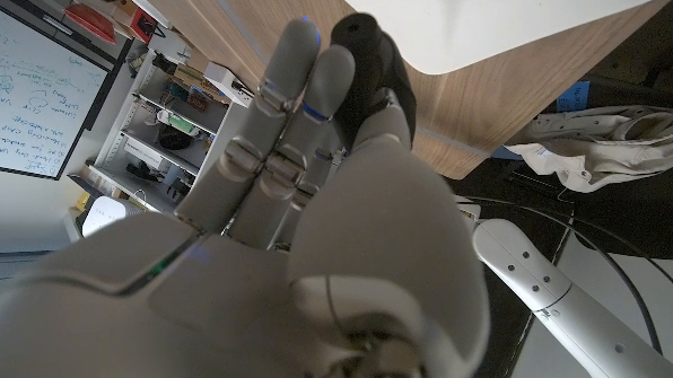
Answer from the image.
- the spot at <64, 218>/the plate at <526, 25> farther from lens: The spot at <64, 218>
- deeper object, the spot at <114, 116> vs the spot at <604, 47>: The spot at <114, 116>
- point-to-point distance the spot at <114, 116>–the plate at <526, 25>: 8 feet
